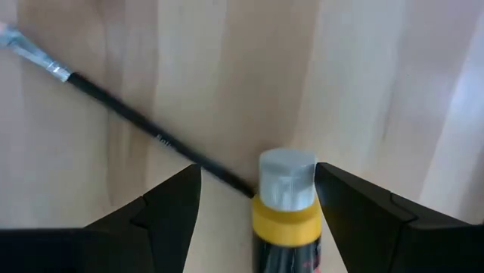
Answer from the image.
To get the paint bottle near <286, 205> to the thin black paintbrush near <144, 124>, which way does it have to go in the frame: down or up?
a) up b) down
a) up

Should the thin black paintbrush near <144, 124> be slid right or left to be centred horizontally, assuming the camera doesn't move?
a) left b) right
b) right

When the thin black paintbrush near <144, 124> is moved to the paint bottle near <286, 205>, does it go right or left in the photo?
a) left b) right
b) right

